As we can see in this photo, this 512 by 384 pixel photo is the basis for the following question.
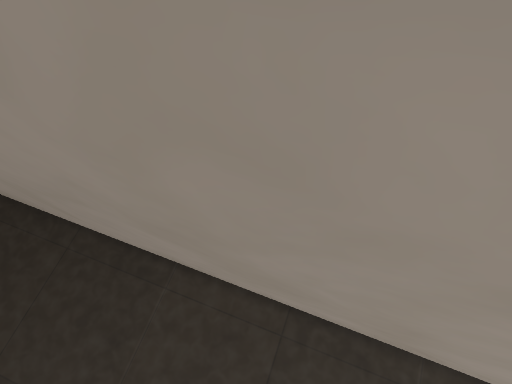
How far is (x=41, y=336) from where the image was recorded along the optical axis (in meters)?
1.065

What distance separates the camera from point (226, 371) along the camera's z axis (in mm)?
987

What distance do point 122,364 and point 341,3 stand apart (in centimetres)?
122.0

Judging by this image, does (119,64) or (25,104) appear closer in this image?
(119,64)

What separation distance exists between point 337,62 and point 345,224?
157mm

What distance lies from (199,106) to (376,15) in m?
0.104

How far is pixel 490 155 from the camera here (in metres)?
0.125

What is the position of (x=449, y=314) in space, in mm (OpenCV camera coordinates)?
(243, 154, 377)

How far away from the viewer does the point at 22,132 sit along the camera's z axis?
34.5 cm

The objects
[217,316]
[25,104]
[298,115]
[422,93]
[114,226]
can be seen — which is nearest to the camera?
[422,93]

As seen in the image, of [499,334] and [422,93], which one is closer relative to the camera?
[422,93]

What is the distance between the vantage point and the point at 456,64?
9.7cm

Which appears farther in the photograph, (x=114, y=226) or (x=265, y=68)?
(x=114, y=226)

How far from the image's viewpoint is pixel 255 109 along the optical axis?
155mm

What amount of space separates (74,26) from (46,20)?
0.058 feet

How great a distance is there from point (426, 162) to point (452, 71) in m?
0.054

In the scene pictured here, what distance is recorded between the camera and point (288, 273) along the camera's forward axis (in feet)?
1.717

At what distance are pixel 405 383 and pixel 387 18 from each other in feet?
3.807

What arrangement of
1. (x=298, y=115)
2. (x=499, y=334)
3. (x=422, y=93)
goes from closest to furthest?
(x=422, y=93) < (x=298, y=115) < (x=499, y=334)

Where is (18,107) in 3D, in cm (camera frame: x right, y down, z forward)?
(-22.0, -7.8, 27.7)

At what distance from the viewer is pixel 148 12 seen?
124mm

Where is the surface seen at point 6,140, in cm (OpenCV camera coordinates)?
(-33.9, -7.0, 40.6)

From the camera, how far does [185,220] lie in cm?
44.5
